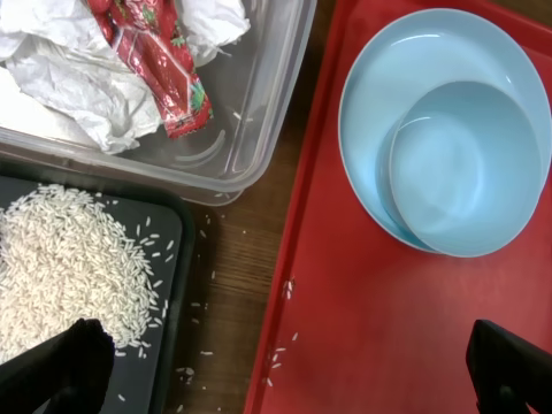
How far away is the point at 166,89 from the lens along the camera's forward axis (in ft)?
0.756

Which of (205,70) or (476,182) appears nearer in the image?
(205,70)

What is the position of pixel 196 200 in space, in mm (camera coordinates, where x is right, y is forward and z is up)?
(-55, 261, 4)

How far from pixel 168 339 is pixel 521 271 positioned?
29.3 cm

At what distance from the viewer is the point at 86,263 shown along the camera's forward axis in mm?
247

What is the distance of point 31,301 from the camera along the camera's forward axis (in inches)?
9.45

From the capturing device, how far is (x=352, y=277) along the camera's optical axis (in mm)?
284

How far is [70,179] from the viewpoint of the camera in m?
0.244

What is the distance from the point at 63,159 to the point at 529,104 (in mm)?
351

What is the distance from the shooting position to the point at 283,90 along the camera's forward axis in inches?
6.74

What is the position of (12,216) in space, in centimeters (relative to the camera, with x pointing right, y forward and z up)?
(-16.6, 23.9, -0.6)

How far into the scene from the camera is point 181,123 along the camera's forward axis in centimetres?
23.2

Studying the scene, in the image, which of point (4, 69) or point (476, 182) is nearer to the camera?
point (4, 69)

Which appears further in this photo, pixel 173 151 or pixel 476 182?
pixel 476 182

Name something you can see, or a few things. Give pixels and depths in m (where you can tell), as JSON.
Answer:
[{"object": "red wrapper", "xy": [152, 63], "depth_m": 0.229}, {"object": "clear tub", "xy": [255, 127]}, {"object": "black tray", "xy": [170, 344], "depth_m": 0.257}]

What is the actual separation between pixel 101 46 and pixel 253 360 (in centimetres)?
23.1

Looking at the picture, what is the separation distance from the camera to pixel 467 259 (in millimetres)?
303
